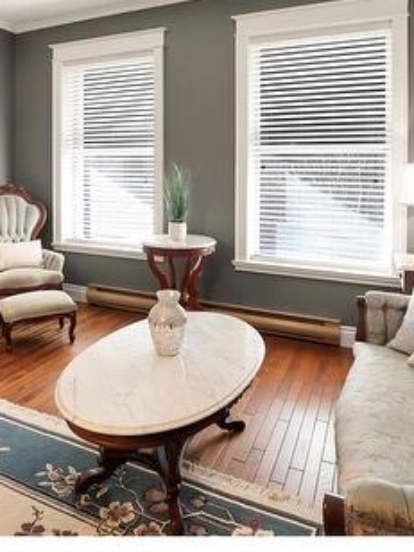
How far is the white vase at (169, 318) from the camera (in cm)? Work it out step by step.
Edges: (167, 289), (167, 356)
Real size ≈ 28.0 cm
Size in pixels = 356 - 289 = 67 px
Focal length ≈ 450 px
Distance = focal length · real size / size in pixels = 450 · 28.0 / 67 = 188.1 cm
